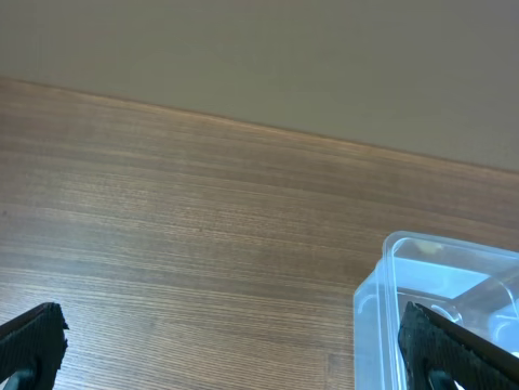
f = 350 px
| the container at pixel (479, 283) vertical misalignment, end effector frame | down 0.142 metres |
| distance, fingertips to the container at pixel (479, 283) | 0.325 metres |
